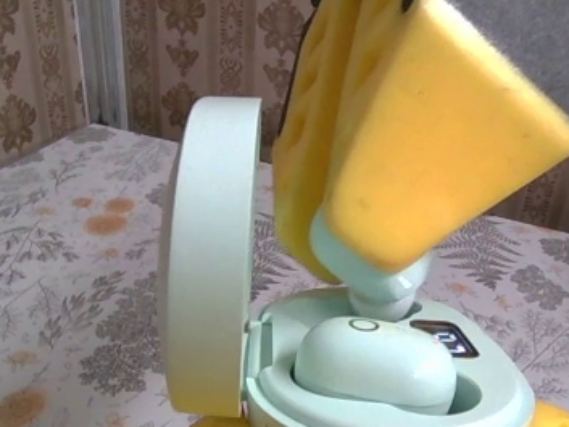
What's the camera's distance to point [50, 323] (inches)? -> Close to 20.8 inches.
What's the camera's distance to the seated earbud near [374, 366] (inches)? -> Close to 3.4 inches.
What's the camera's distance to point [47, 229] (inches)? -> Close to 25.6 inches.
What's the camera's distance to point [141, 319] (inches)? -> Close to 21.0 inches.
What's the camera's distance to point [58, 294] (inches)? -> Close to 22.0 inches.
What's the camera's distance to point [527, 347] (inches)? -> Close to 20.2 inches.
